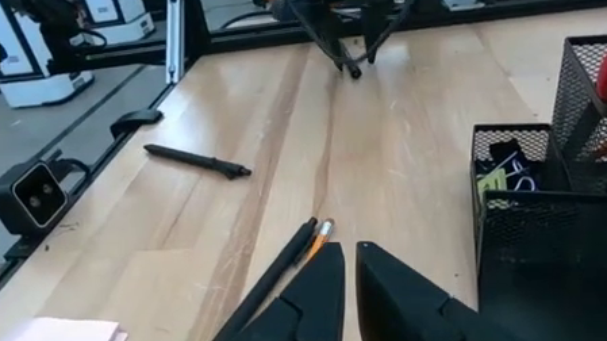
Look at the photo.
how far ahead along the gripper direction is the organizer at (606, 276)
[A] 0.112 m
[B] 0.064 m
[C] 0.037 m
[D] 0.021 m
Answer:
A
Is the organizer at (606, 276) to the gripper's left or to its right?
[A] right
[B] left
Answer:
A
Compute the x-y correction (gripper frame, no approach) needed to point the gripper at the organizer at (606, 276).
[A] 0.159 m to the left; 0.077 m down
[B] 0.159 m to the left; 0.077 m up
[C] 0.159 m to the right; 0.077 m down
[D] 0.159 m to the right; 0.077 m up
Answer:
C
